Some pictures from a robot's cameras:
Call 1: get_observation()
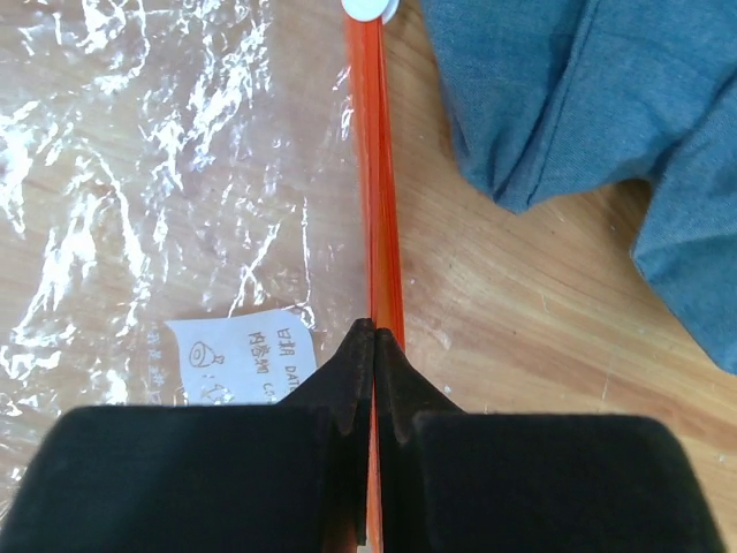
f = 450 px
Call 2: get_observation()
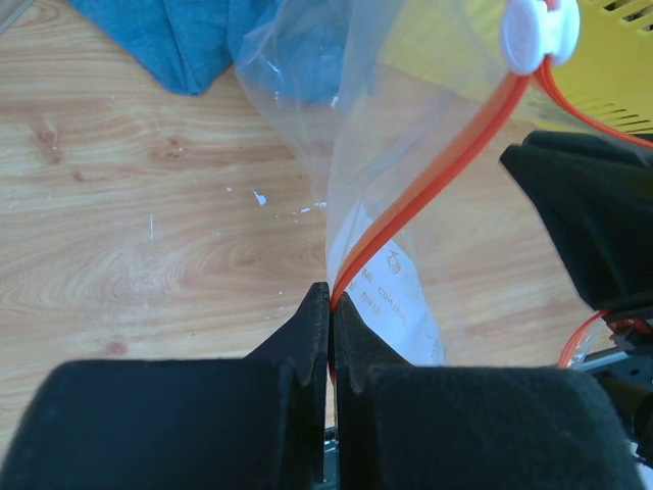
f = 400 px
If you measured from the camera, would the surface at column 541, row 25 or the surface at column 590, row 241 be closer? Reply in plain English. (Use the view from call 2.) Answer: Between the surface at column 541, row 25 and the surface at column 590, row 241, the one that comes first in depth is the surface at column 541, row 25.
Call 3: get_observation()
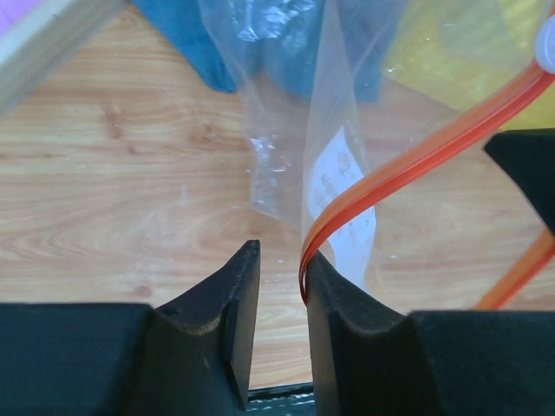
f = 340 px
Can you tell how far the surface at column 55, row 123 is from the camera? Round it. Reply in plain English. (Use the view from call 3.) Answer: As far as I can tell, the surface at column 55, row 123 is 13 in from the camera.
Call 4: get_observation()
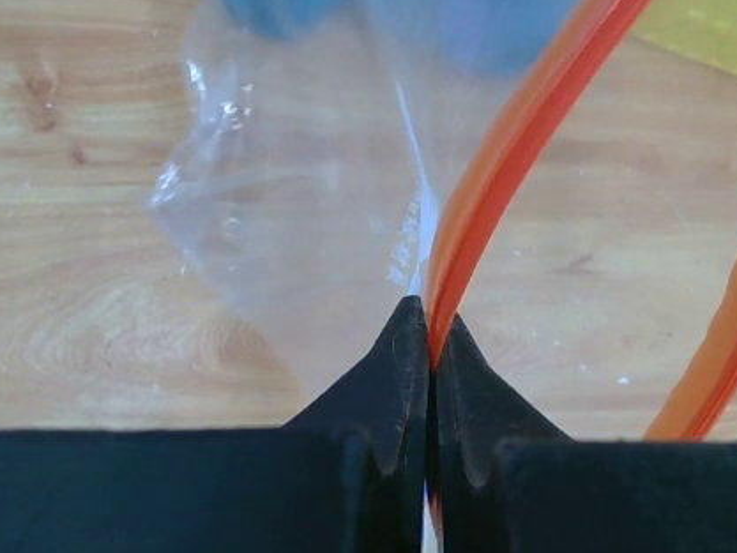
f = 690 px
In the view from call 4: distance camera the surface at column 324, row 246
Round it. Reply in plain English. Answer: Seen from the camera, the surface at column 324, row 246 lies at a depth of 14 in.
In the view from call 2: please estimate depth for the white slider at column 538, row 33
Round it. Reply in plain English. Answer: The distance from the camera to the white slider at column 538, row 33 is 3 in.
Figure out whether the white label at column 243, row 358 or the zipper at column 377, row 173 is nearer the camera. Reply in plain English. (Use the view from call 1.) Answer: Depth-wise, of the zipper at column 377, row 173 and the white label at column 243, row 358, the nearer is the zipper.
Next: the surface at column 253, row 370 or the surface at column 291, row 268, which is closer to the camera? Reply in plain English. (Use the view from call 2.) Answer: Between the surface at column 253, row 370 and the surface at column 291, row 268, the one more in the foreground is the surface at column 253, row 370.
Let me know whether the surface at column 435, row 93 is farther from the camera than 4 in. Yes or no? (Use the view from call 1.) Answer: yes
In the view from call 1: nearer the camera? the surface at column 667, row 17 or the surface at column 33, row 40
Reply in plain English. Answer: Comparing how far the surface at column 667, row 17 and the surface at column 33, row 40 are from the camera, the nearer is the surface at column 667, row 17.
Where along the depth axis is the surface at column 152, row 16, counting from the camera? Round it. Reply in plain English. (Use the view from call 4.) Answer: The camera sees the surface at column 152, row 16 at a depth of 13 in.
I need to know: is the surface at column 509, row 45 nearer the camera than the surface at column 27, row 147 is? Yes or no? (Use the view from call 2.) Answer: yes
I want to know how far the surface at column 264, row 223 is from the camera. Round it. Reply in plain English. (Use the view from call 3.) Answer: Looking through the camera, the surface at column 264, row 223 is about 14 in away.
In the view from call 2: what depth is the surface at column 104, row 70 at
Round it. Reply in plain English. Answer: The surface at column 104, row 70 appears at a camera distance of 12 in.
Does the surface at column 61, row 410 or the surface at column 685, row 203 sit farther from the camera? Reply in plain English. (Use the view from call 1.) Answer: Ranking the surface at column 61, row 410 and the surface at column 685, row 203 by depth, the farther comes out as the surface at column 61, row 410.
